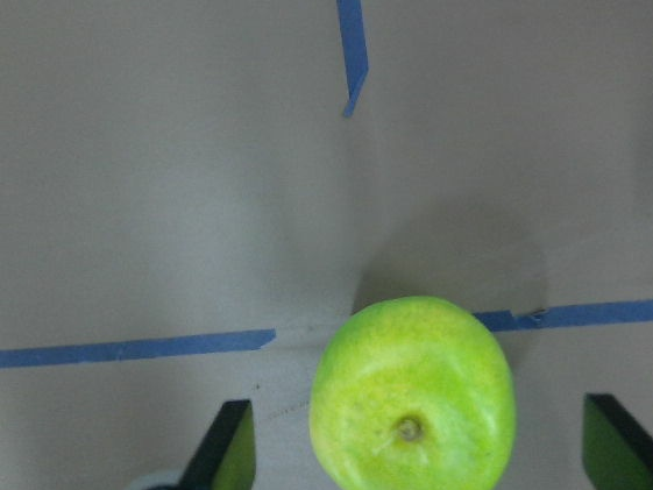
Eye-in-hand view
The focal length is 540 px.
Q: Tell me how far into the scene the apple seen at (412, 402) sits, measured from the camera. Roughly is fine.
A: 19 centimeters.
